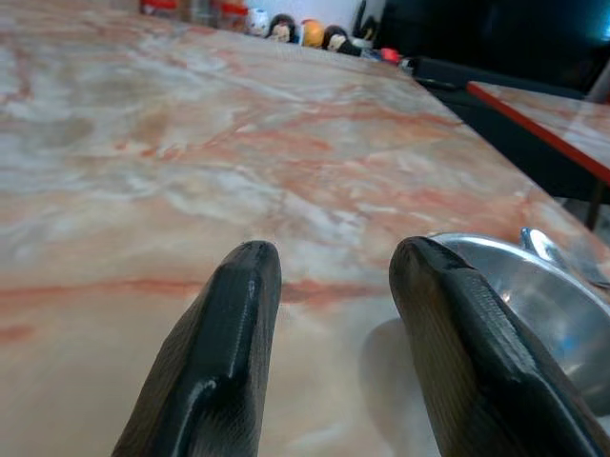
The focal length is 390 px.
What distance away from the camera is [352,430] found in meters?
0.164

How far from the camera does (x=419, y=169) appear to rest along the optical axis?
41.1 centimetres

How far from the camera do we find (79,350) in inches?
6.66

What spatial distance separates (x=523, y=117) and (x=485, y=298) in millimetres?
813

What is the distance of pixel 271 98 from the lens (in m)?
0.496

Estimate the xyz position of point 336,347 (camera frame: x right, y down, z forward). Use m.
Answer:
(0.015, 0.061, 0.198)

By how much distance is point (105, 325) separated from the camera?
0.182 metres

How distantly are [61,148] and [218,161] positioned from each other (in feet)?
0.394

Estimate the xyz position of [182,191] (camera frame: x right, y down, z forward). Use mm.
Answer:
(-92, -28, 283)

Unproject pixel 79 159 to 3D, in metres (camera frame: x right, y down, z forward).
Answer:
(-0.173, -0.053, 0.291)

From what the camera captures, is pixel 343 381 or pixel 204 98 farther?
pixel 204 98

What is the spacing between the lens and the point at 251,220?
0.272m

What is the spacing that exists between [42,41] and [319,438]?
594 mm

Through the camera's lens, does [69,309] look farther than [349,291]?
No

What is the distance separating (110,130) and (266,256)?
311mm

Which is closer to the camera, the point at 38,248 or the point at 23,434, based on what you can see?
the point at 23,434

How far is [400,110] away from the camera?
1.901 feet

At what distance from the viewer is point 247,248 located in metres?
0.094

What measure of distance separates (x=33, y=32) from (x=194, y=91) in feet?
0.892

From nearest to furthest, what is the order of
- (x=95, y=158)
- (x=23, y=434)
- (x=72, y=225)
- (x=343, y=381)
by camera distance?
(x=23, y=434), (x=343, y=381), (x=72, y=225), (x=95, y=158)

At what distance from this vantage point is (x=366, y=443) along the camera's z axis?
16.1 cm

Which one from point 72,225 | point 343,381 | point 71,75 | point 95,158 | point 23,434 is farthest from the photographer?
point 71,75

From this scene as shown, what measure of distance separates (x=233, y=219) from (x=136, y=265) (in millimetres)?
74
